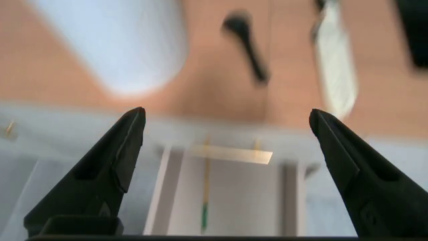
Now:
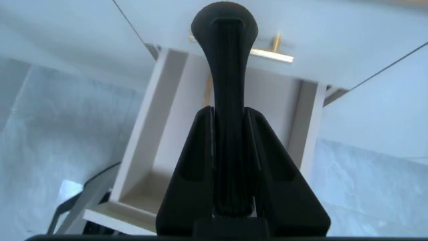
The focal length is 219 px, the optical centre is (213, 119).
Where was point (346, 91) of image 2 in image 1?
[321, 165]
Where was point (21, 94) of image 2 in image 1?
[27, 187]
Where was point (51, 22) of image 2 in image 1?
[75, 137]
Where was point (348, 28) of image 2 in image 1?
[304, 136]
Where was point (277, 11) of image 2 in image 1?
[253, 130]
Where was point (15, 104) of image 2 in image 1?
[20, 198]
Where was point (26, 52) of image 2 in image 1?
[41, 152]
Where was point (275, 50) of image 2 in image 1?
[257, 148]
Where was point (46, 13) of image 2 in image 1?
[73, 133]
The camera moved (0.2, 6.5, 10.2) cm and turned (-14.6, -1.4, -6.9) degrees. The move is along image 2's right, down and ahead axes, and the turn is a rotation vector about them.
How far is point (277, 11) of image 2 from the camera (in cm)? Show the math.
Same point in image 1: (253, 130)
Lens distortion: small
Without the rotation = (253, 130) rotated by (14.6, 1.4, 6.9) degrees = (261, 79)
Shift in y = 79 - 11 = 68 px
Pixels from centre = 79 - 119 = -40 px
Depth = (focal length * move down - pixels from centre * move ahead) / shift = (219 * 6.5 - (-40) * 10.2) / 68 = (1423.5 - (-408)) / 68 = 1831.5 / 68 = 26.9 cm
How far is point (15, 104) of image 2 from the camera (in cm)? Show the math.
Same point in image 1: (20, 198)
Lens distortion: small
Without the rotation = (20, 198) rotated by (14.6, 1.4, 6.9) degrees = (33, 117)
Shift in x = 33 - 15 = 18 px
Pixels from centre = 33 - 213 = -180 px
Depth = (focal length * move right - pixels from centre * move ahead) / shift = (219 * 0.2 - (-180) * 10.2) / 18 = (43.8 - (-1836)) / 18 = 1879.8 / 18 = 104.4 cm
